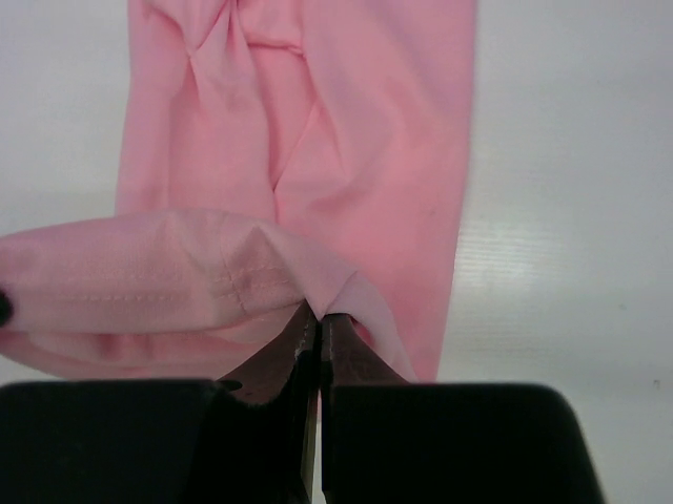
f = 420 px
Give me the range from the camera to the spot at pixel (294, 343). About 4.0 inches from the camera.
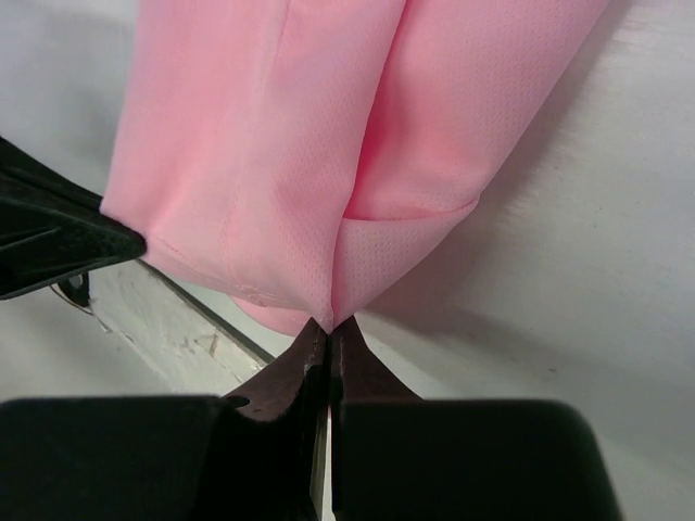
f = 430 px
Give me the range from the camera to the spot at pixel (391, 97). About 5.1 inches from the camera.
